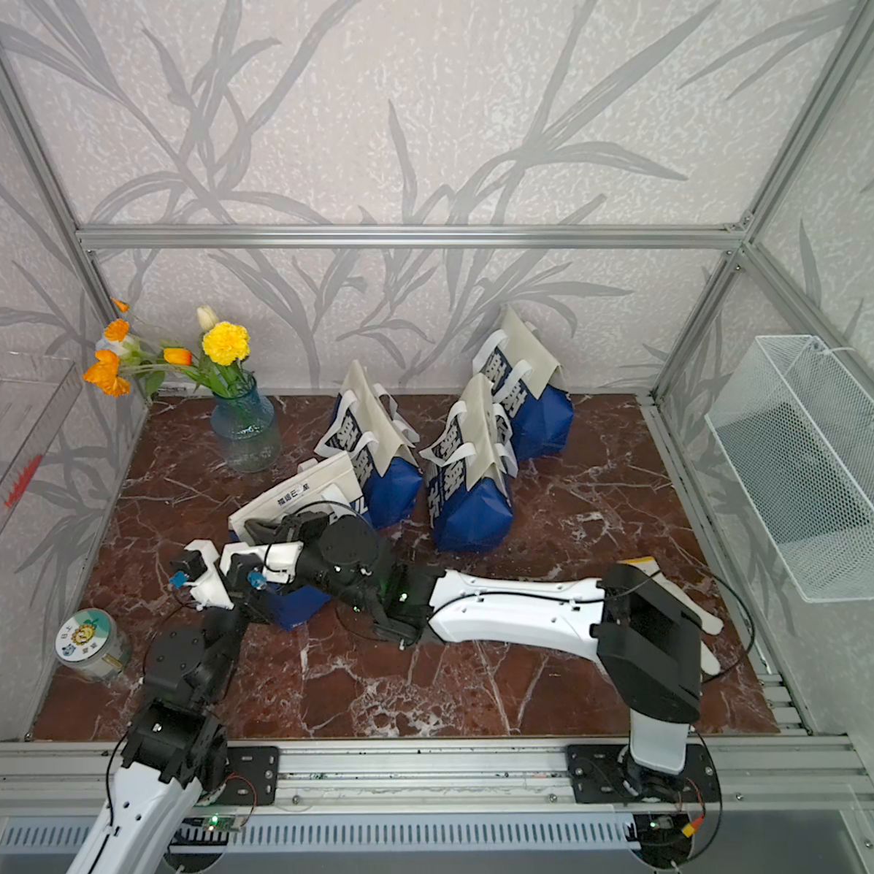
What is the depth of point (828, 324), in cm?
81.0
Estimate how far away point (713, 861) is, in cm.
69.3
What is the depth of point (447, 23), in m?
0.743
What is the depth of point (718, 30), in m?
0.752
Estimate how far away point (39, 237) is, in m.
0.896
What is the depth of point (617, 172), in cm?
90.6
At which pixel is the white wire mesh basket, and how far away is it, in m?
(796, 479), 1.071 m
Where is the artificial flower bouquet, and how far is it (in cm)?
(119, 355), 92.3 cm
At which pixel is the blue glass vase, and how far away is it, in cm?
(245, 433), 101.0 cm
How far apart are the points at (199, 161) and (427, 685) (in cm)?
91.6
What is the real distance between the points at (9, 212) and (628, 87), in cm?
95.8
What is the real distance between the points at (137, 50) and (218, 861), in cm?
110.7
